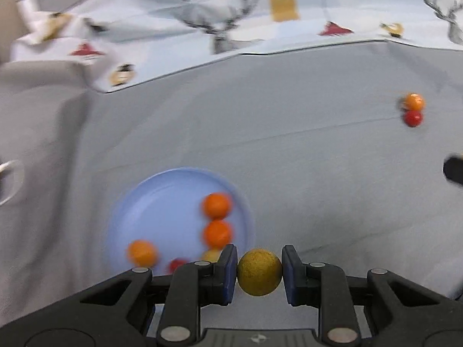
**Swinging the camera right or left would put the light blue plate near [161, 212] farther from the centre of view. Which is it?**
Right

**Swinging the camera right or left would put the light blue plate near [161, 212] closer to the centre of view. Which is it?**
Left

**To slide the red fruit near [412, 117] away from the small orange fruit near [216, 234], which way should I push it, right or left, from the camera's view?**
Right

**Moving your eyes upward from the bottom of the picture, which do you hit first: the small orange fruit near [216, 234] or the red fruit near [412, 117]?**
The small orange fruit

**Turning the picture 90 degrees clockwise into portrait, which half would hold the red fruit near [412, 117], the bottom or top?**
Bottom

